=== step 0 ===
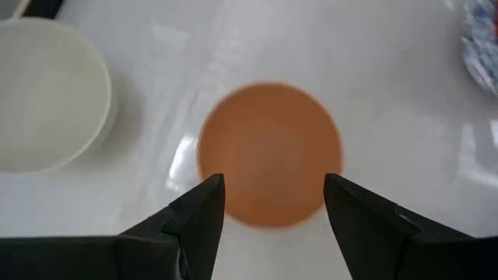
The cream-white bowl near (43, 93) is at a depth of 11.8 in.
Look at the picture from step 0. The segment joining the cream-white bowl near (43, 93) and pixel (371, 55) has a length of 17.6 in.
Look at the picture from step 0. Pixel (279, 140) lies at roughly 13.2 in from the camera.
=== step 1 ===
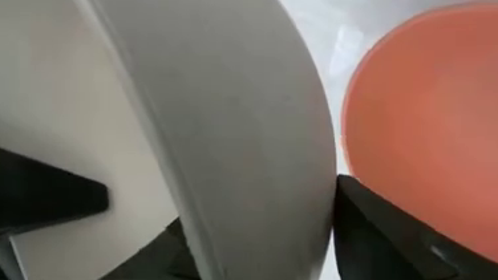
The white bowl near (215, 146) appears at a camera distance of 2.5 in.
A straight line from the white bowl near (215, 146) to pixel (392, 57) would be 9.6 in long.
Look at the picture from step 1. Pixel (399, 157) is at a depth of 11.7 in.
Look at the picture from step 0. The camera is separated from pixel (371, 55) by 15.0 in.
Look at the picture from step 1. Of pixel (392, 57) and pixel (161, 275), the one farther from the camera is pixel (392, 57).
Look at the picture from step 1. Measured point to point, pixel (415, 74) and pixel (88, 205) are 8.7 in apart.
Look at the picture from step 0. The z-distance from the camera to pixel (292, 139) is 13.3 in.
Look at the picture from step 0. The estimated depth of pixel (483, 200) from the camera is 15.2 in.
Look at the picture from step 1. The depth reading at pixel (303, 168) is 3.3 in.
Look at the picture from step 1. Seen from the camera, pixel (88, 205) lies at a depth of 7.1 in.
